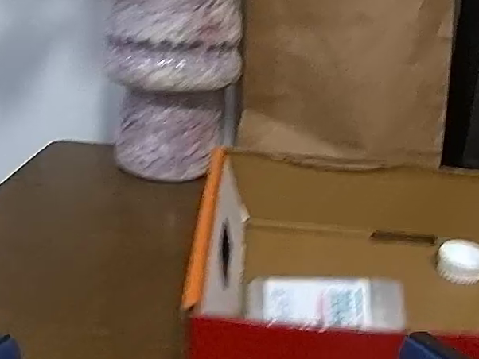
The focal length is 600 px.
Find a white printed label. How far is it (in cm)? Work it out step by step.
Pixel: (322, 303)
Endpoints: (263, 302), (370, 303)
Size in pixels = sqrt((370 - 263)^2 + (303 - 302)^2) = 107 px
True size ≈ 5.5 cm
Distance = focal length * true size / size in pixels = 600 * 5.5 / 107 = 30.8 cm
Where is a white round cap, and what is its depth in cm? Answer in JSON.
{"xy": [461, 260], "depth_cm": 42.3}
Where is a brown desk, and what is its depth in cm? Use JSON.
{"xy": [56, 298], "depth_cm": 38.4}
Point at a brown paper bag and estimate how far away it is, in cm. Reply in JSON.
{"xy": [346, 44], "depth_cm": 53.0}
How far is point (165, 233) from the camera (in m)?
0.475
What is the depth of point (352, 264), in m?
0.441
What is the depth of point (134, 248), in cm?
45.1
